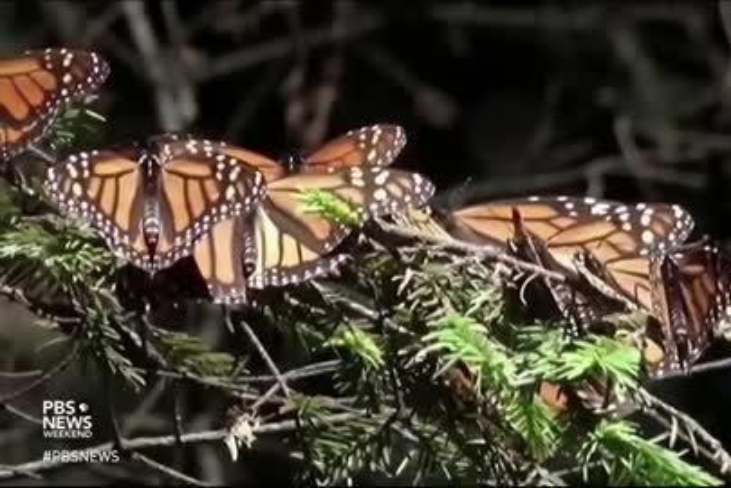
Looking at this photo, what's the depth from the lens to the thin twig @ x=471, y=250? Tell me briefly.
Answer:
Roughly 71.1 cm.
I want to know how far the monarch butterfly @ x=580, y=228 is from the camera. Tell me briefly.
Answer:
Maybe 75.0 cm.
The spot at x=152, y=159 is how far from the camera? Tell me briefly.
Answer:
Estimated at 74.3 cm.
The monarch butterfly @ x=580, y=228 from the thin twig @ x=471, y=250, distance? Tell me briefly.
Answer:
Somewhere around 4.8 cm.
